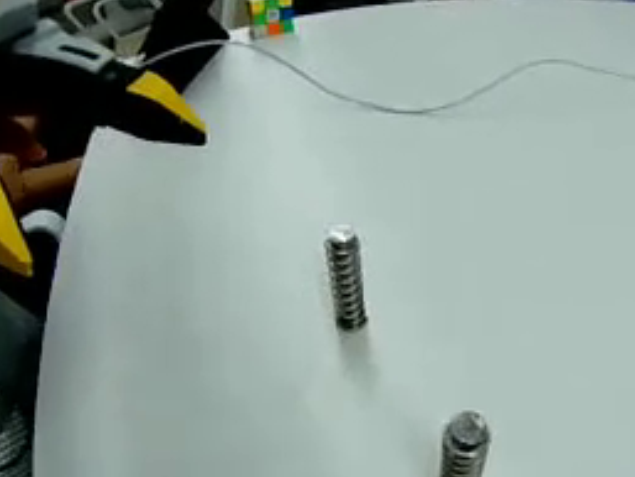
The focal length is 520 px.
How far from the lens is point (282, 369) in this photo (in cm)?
24.9

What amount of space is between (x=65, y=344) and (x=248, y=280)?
120mm

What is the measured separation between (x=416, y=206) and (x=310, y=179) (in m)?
0.083

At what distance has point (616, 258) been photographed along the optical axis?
0.277 m

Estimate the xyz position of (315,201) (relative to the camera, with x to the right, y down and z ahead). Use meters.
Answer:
(-0.002, -0.025, 0.353)

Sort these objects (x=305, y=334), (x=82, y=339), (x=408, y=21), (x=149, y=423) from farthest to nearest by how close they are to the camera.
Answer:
(x=408, y=21) > (x=82, y=339) > (x=305, y=334) > (x=149, y=423)

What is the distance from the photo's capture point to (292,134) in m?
0.432

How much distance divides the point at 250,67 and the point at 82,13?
2.373 metres

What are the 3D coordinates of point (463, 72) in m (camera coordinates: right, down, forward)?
(0.142, -0.174, 0.506)

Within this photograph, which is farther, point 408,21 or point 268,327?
point 408,21

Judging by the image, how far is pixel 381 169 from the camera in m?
0.375

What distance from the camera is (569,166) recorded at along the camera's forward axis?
1.169ft

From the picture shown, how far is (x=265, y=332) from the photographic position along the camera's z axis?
269mm

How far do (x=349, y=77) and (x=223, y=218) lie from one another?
240mm

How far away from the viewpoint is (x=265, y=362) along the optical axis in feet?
0.834

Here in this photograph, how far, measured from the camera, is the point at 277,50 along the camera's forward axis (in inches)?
24.18

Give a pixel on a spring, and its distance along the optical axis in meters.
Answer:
(463,463), 0.154 meters

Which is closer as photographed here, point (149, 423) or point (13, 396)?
point (149, 423)
